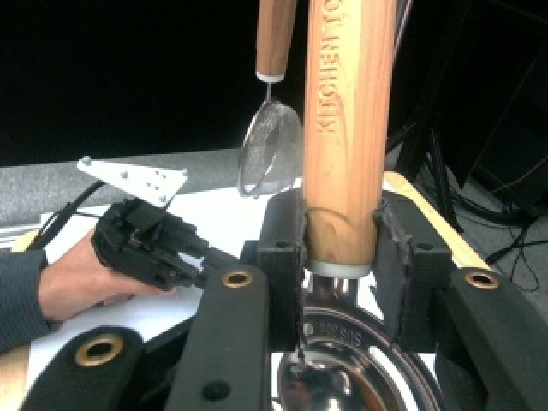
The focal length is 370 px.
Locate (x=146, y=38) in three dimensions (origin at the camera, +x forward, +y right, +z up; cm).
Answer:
(107.8, -36.0, 47.4)

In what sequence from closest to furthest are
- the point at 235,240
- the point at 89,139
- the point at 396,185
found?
the point at 235,240 < the point at 396,185 < the point at 89,139

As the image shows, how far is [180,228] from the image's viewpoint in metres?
0.382

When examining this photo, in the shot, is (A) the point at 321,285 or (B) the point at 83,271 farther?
(B) the point at 83,271

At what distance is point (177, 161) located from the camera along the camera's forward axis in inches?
56.61

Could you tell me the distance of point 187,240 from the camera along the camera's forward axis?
0.378 metres

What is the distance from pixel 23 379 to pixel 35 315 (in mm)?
58

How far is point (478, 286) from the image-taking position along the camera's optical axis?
6.6 centimetres

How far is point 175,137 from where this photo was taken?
1340mm

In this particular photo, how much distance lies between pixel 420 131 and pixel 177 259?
4.372 ft

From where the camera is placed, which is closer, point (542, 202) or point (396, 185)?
point (396, 185)

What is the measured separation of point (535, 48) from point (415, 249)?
1356 millimetres

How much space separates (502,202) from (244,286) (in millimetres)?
1821

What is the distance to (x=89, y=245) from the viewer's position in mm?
357

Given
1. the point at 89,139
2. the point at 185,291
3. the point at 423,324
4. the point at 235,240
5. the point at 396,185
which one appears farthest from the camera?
the point at 89,139

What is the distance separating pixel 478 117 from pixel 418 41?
0.354 meters

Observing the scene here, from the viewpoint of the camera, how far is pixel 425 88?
4.451 feet

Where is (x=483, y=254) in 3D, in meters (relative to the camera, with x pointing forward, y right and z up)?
(1.389, 0.816, -0.190)

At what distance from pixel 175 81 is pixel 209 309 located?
1238 mm

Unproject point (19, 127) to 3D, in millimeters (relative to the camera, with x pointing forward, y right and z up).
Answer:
(1146, -747, 230)

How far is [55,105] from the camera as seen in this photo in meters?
1.132

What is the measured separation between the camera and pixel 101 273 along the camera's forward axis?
0.345m
